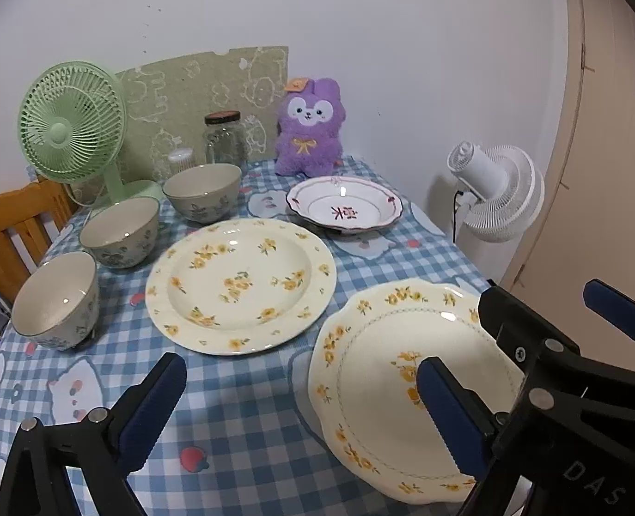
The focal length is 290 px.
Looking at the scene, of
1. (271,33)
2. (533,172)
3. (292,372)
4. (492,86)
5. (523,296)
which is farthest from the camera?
(523,296)

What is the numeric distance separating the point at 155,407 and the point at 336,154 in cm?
54.8

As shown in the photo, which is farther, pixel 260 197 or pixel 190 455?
pixel 260 197

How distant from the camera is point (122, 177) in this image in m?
0.531

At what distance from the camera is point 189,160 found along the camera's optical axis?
0.508 metres

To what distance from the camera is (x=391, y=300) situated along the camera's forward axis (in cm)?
27.1

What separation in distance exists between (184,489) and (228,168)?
0.438m

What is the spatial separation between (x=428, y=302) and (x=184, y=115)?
579 mm

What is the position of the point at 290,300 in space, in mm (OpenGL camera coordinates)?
(-27, -43, -283)

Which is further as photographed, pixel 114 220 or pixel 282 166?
pixel 282 166

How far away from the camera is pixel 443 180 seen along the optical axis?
0.812 metres

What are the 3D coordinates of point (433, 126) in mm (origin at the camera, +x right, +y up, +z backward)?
(325, 368, -687)

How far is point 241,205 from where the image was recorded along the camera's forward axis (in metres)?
0.468

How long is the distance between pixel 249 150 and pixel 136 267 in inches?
15.11

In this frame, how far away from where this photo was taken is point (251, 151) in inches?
23.93

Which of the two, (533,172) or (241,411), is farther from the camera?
(533,172)

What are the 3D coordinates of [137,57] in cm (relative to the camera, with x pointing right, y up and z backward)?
(-35.8, 42.6, -38.6)

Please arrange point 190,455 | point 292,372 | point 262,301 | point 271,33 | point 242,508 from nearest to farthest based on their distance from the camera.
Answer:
point 242,508, point 190,455, point 292,372, point 262,301, point 271,33

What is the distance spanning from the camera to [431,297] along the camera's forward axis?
27.4 cm

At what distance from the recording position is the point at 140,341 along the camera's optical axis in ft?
0.806

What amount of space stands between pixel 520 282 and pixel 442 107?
0.911 meters

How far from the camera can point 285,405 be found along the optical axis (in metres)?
0.208

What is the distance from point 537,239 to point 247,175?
1174 mm
